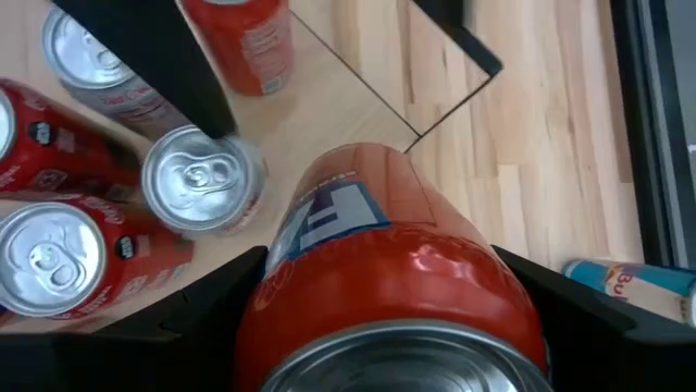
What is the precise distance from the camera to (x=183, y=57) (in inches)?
3.55

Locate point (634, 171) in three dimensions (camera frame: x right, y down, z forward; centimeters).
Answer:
(32.0, -2.9, 38.6)

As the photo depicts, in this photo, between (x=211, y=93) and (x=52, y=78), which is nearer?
(x=211, y=93)

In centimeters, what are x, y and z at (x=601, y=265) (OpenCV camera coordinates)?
(23.8, 6.2, 32.4)

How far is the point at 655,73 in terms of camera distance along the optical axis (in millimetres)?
385

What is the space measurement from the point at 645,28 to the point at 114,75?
20.31 inches

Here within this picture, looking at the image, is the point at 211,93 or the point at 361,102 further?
the point at 361,102

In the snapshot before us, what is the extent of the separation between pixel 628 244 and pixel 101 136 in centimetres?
50.4

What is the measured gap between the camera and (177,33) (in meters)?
0.094

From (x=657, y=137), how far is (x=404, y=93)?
279 millimetres

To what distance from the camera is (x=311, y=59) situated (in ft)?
1.059

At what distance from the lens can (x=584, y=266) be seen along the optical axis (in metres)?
0.342

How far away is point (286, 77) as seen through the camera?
0.304 m

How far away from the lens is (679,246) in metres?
0.366

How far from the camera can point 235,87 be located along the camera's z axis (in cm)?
29.2

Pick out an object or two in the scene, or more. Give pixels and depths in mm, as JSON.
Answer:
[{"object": "orange can", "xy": [393, 294], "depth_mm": 56}]

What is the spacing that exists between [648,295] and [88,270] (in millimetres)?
371

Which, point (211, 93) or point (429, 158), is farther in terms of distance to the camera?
point (429, 158)
